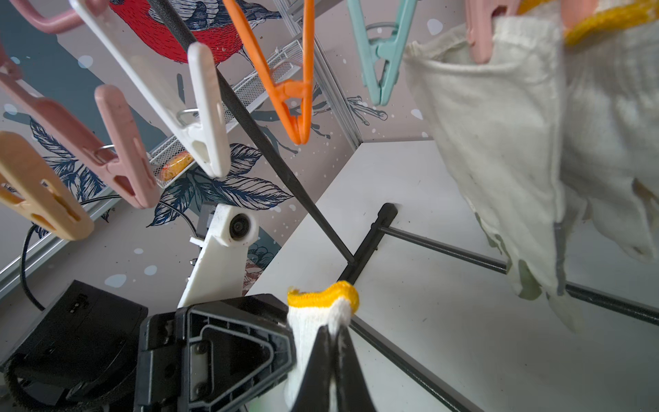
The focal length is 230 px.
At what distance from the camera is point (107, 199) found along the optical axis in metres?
0.46

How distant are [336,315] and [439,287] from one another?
13.90 inches

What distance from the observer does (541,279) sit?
18.6cm

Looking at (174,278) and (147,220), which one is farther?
(174,278)

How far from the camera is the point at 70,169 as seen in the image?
0.44m

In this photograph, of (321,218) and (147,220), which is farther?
(147,220)

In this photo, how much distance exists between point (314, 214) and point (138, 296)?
484mm

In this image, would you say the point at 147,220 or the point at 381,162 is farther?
the point at 381,162

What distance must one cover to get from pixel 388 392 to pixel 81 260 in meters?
0.62

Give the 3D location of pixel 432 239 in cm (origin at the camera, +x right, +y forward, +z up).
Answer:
(19.8, 44.9, -6.4)

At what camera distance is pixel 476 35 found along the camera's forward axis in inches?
4.53

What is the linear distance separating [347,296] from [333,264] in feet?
1.48

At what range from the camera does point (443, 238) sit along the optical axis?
43.6cm

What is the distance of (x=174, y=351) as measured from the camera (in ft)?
0.50

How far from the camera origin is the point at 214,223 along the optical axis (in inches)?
7.31

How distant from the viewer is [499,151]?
145mm

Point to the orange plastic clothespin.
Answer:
(289, 91)

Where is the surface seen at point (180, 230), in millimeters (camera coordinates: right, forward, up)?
(-373, 573, -61)
